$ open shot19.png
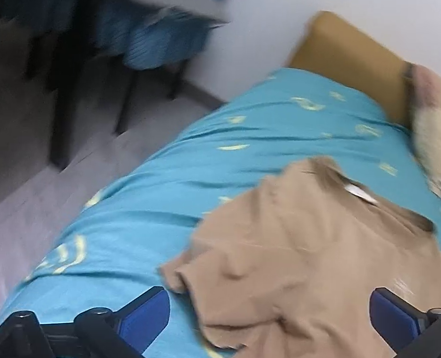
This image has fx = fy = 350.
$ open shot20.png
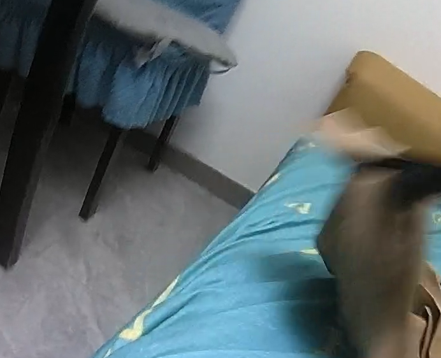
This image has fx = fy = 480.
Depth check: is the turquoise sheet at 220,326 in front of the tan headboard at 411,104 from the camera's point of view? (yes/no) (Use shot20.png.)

yes

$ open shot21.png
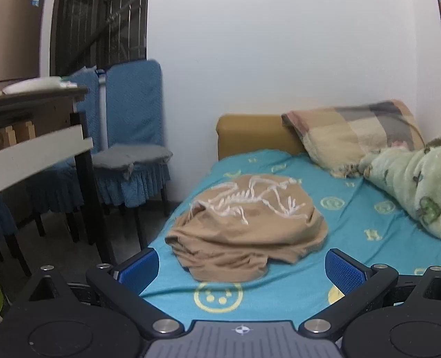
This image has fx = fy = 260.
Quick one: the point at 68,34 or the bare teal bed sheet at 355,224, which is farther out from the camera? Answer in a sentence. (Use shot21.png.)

The point at 68,34 is deeper.

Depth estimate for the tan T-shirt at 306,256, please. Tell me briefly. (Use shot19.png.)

Depth: 35 cm.

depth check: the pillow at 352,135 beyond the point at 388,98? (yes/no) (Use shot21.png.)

no

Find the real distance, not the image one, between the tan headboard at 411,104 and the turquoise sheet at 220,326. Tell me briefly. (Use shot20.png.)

Looks like 89 cm.

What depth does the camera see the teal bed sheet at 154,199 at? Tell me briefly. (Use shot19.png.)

Maybe 37 cm.

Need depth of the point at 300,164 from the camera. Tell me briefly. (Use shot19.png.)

Approximately 49 cm.

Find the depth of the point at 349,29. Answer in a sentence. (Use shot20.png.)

The camera is 115 cm from the point at 349,29.

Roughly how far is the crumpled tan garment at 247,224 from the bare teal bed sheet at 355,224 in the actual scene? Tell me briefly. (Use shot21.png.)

approx 29 cm

